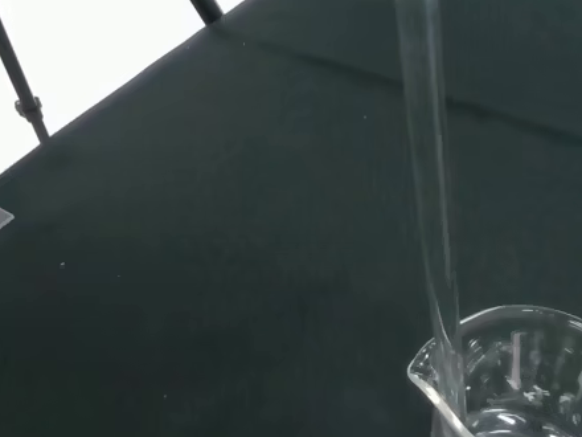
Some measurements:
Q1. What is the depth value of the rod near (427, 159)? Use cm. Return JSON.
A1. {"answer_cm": 50.4}

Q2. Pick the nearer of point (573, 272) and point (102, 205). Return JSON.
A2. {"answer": "point (573, 272)"}

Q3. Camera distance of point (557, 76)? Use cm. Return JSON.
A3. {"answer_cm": 56.1}

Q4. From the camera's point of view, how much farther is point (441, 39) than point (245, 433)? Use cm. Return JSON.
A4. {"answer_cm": 23.3}

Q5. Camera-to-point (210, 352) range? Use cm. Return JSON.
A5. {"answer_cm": 41.0}

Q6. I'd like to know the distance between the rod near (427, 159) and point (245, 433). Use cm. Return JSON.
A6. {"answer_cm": 21.5}

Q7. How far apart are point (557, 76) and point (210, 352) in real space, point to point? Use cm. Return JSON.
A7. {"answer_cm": 31.7}

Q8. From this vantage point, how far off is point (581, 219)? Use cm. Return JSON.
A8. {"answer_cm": 46.0}

